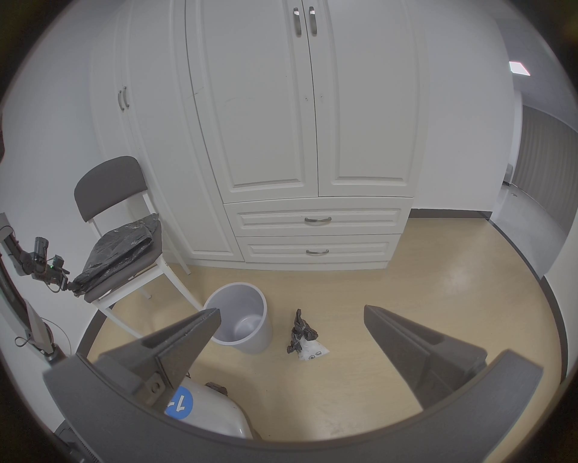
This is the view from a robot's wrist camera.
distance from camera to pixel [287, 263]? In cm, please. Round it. I'd estimate 83 cm.
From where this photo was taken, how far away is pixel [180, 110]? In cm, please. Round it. It's 41 cm away.
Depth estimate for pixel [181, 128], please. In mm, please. It's 449 mm away.
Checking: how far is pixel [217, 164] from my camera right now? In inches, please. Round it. Roughly 21 in.
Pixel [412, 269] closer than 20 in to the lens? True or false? false
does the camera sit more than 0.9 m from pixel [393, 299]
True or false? false
